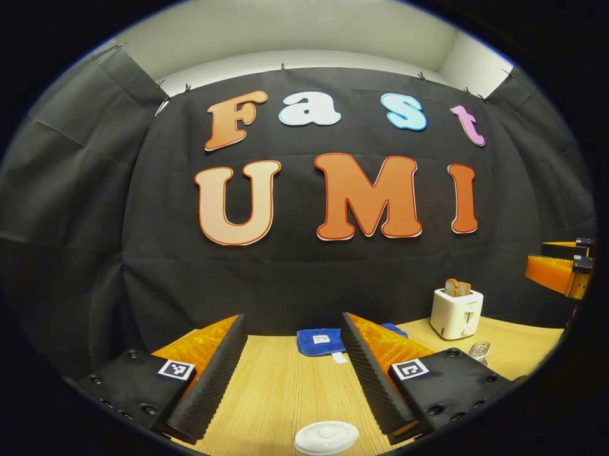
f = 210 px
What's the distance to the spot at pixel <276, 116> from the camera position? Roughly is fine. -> 27 inches
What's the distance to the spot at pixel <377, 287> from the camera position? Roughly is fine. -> 25 inches
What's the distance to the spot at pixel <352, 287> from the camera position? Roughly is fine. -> 25 inches
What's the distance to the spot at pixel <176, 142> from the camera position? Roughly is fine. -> 26 inches
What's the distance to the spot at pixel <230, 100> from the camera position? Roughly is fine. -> 28 inches
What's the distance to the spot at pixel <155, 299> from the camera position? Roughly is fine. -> 23 inches
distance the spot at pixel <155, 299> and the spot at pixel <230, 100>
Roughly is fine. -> 40 inches
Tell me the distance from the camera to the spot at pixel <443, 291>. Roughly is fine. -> 22 inches
